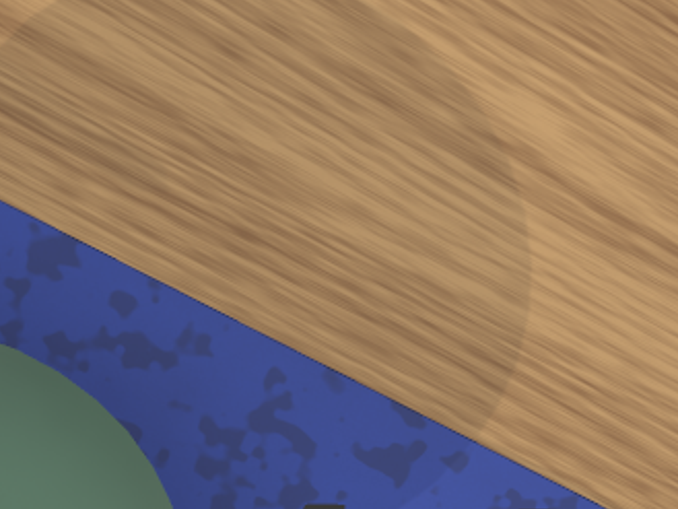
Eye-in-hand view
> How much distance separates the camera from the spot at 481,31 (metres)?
0.164 metres
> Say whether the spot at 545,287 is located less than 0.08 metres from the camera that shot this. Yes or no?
No
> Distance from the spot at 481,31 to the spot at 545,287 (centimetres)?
5.2 centimetres
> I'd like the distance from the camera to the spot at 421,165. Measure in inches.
6.7 inches
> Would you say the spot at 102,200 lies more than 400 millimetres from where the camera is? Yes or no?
No
